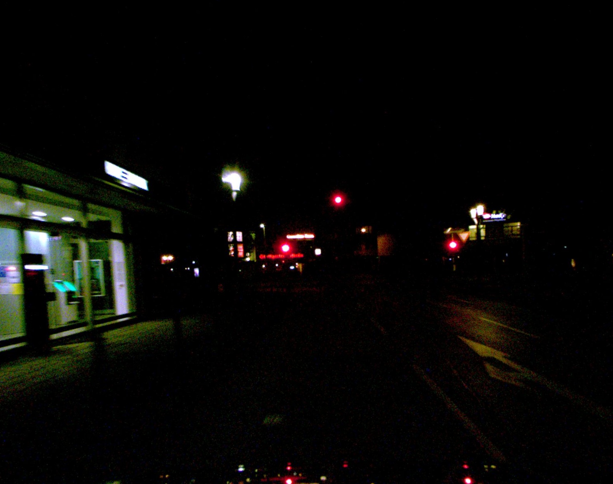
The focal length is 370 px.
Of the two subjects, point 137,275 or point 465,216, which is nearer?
point 137,275

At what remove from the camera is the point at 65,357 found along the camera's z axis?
771cm

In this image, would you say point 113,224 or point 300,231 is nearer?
point 113,224

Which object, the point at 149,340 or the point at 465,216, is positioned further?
the point at 465,216

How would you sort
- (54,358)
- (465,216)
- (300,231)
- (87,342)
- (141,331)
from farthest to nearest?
(300,231) → (465,216) → (141,331) → (87,342) → (54,358)

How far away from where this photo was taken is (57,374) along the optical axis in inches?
252

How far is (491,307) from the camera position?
42.8ft

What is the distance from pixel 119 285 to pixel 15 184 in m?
4.80

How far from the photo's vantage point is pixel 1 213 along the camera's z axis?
10221 millimetres

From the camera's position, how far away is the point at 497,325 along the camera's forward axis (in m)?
9.32

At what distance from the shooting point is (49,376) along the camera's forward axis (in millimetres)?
6277

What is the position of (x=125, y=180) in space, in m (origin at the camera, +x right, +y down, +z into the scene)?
(-4.01, -1.33, 8.92)

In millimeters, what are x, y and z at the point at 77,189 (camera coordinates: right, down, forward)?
(-4487, -1012, 7906)

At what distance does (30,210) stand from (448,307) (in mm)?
13116

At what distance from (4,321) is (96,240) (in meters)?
3.44

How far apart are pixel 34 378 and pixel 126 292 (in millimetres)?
5852

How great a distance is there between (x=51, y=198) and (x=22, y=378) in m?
4.30

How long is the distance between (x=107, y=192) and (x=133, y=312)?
5.08 m

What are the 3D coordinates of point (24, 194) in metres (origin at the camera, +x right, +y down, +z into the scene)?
(-5.98, -0.97, 8.64)

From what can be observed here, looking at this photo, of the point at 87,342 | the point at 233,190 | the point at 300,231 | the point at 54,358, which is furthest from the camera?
the point at 300,231

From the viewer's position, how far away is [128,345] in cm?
875

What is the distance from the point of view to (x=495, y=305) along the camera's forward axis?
13.5m

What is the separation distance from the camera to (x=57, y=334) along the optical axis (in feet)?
29.0
